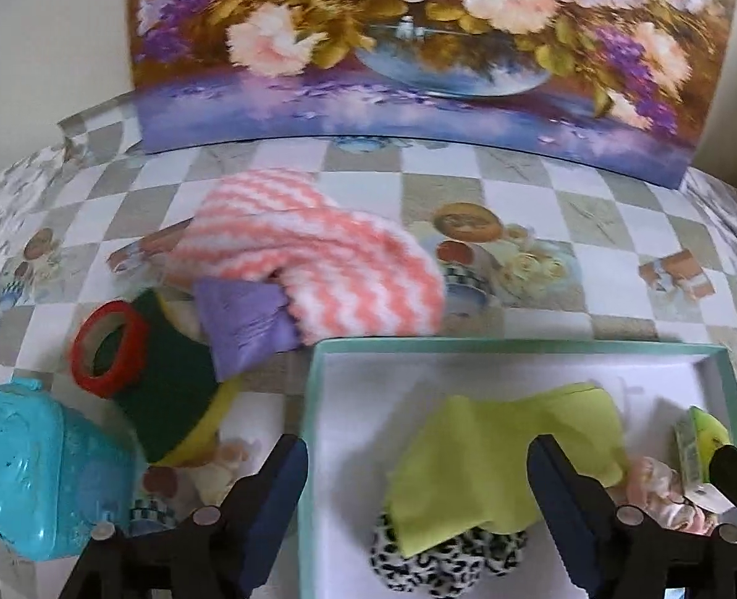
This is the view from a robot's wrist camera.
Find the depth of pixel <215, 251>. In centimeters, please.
That's 21.3 cm.
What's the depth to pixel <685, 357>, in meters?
The camera is 0.200 m from pixel <685, 357>.
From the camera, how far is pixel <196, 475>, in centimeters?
Somewhere near 18.5 cm.
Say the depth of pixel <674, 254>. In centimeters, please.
Maybe 26.4 cm.
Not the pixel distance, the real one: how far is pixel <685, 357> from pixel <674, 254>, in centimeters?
Approximately 11.8 cm.
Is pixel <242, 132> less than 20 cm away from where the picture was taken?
no
